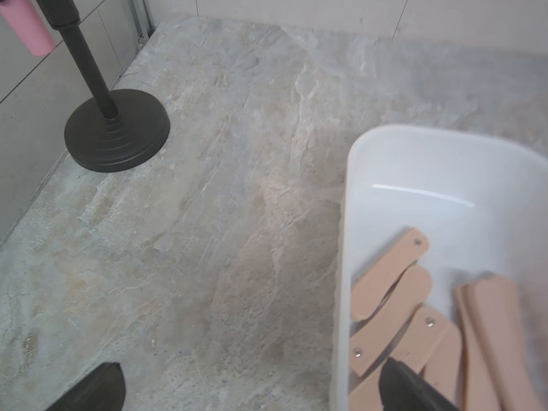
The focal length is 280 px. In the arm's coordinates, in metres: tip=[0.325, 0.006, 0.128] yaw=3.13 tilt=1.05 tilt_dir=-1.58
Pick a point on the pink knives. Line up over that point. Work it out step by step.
Pink knives: pixel (387, 285)
Going straight down, the gripper lands at: (254, 391)
Gap right in the image ≈ 0.108 m
Gap up in the image ≈ 0.069 m
Image right, in the arm's axes = (cos(yaw), sin(yaw)) = (cos(3.13), sin(3.13)) = (-1.000, 0.012)
Image up, in the arm's axes = (-sin(yaw), cos(yaw)) = (-0.012, -1.000)
Move = gap right * image right + gap up * image up = 0.108 * (-1.000, 0.012) + 0.069 * (-0.012, -1.000) = (-0.109, -0.068) m
Goal = tip + move = (0.325, 0.006) + (-0.109, -0.068) = (0.216, -0.062) m
Distance to move = sqrt((-0.109)^2 + (-0.068)^2) = 0.128 m
Lined up to begin with (within 0.02 m)? 0.128 >= 0.02, so no
